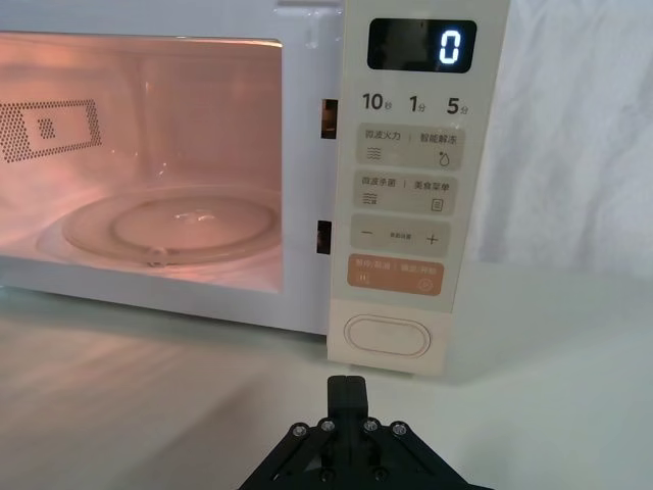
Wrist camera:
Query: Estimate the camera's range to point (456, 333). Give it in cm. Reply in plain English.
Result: The camera is separated from point (456, 333) by 34.9 centimeters.
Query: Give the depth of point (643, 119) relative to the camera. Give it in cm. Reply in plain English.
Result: The range from the camera to point (643, 119) is 47.2 centimeters.
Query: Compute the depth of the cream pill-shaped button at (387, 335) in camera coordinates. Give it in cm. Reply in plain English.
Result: The cream pill-shaped button at (387, 335) is at a depth of 26.8 centimeters.
